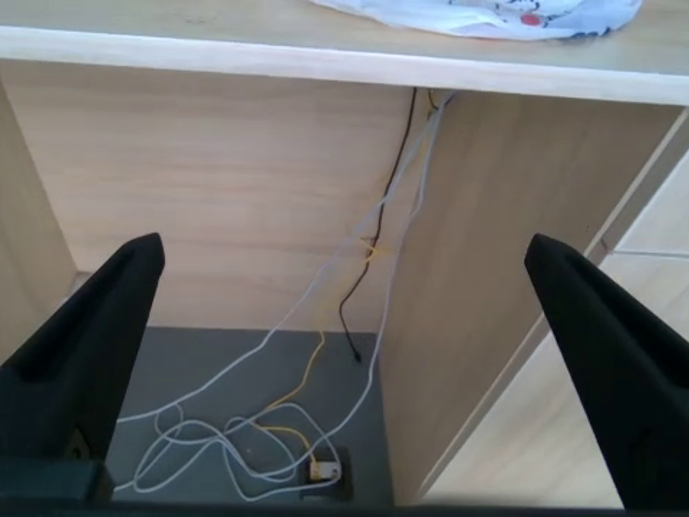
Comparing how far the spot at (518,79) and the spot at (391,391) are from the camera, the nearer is the spot at (518,79).
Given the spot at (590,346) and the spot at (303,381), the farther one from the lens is the spot at (303,381).
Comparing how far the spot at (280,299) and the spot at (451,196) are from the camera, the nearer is the spot at (451,196).
